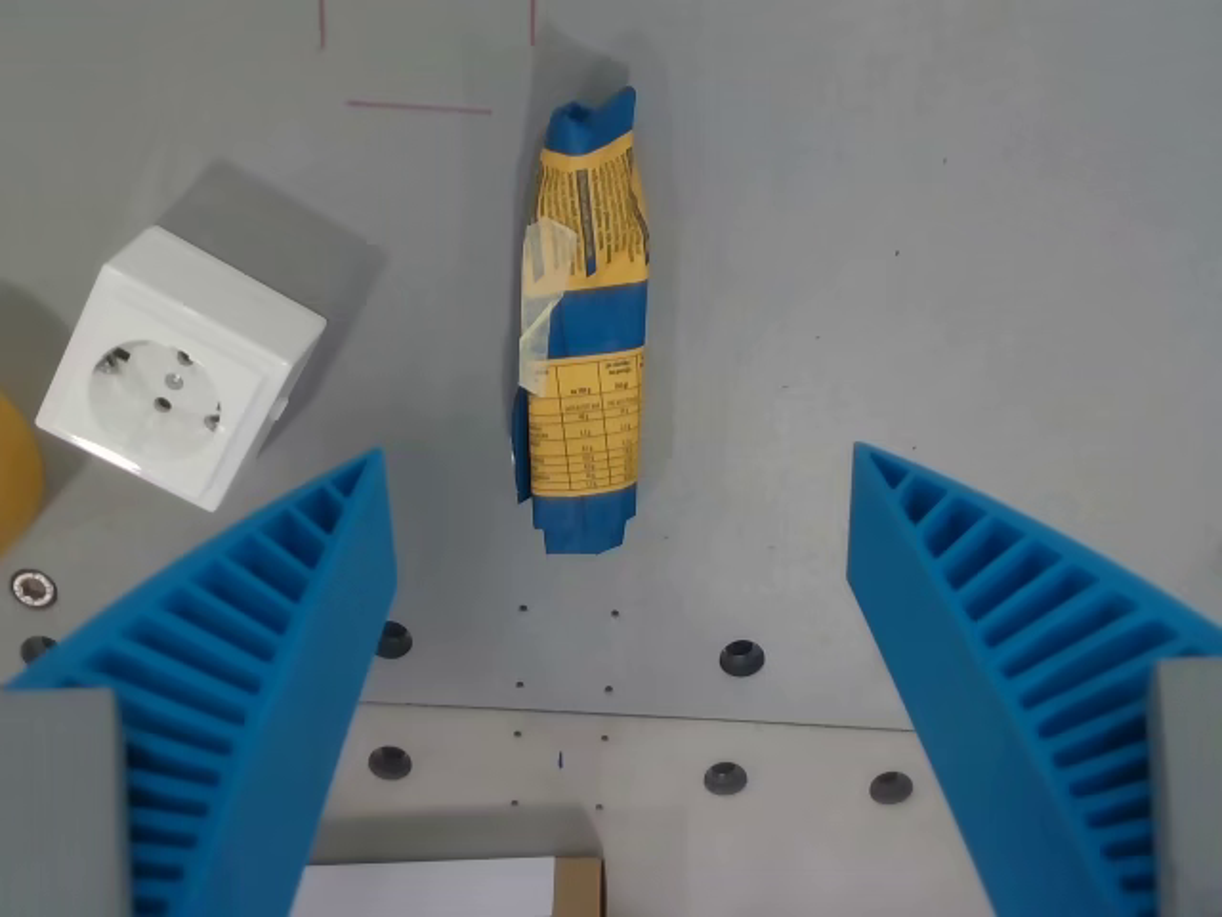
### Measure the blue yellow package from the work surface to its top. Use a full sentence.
The blue yellow package stands 3.3 cm high.

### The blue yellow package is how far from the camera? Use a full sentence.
The blue yellow package sits 38.8 cm from the camera.

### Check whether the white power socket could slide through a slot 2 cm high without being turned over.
no

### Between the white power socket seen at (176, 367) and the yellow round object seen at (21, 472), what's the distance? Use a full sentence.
The white power socket seen at (176, 367) and the yellow round object seen at (21, 472) sit about 8.3 cm from each other.

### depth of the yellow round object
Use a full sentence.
The camera sees the yellow round object at a depth of 40.8 cm.

